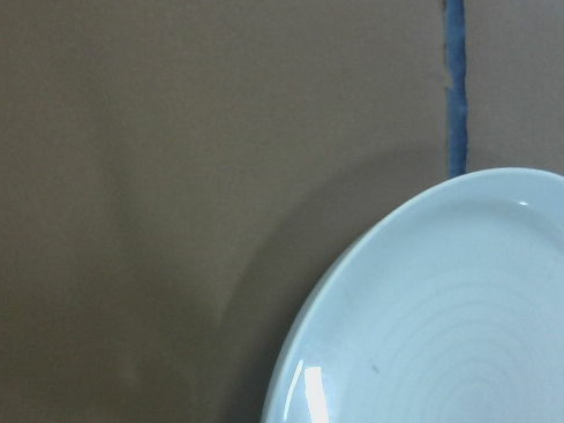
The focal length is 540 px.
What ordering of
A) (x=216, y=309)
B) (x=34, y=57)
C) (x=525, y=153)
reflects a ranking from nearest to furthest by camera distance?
(x=34, y=57), (x=216, y=309), (x=525, y=153)

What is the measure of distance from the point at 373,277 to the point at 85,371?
0.313 feet

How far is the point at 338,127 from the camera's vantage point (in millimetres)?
183

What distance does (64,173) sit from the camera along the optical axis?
0.15 metres

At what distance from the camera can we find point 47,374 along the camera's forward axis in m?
0.15

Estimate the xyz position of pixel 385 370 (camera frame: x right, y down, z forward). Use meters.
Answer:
(0.036, 0.055, 0.191)

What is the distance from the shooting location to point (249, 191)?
0.17m

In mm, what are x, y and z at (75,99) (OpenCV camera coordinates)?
(-58, -32, 147)

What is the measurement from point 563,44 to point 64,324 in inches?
8.57

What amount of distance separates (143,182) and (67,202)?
0.02 metres

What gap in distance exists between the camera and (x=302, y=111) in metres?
0.18

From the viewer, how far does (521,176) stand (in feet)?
0.64

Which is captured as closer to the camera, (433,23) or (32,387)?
(32,387)

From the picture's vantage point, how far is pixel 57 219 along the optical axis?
147 millimetres

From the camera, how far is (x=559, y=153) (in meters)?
0.23

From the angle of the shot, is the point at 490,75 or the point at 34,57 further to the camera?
the point at 490,75

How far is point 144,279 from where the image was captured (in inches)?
6.22

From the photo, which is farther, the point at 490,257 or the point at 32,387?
the point at 490,257

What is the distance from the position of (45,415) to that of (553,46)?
229 millimetres

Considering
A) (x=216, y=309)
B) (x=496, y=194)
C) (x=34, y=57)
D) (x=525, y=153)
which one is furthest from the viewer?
(x=525, y=153)

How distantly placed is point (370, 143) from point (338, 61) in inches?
1.20

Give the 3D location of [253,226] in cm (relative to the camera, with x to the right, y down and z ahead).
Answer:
(-0.9, 0.5, 17.2)

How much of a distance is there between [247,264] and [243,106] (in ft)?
0.17
